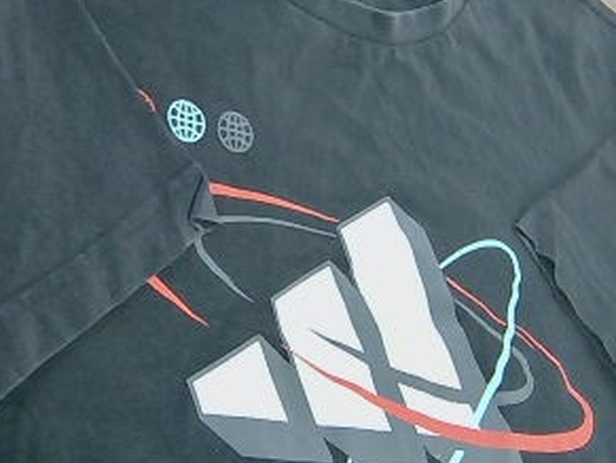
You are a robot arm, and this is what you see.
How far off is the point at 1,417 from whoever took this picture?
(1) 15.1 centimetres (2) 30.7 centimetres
2
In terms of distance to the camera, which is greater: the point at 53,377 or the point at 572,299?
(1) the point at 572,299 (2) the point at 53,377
1
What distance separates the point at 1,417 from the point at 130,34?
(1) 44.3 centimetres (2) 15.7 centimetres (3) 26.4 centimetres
2
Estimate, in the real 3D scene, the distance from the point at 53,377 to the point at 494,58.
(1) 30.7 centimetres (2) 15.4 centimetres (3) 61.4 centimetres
1
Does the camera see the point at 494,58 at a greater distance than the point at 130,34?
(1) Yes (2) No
1
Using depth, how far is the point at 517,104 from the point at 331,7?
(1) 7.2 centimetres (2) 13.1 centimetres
2
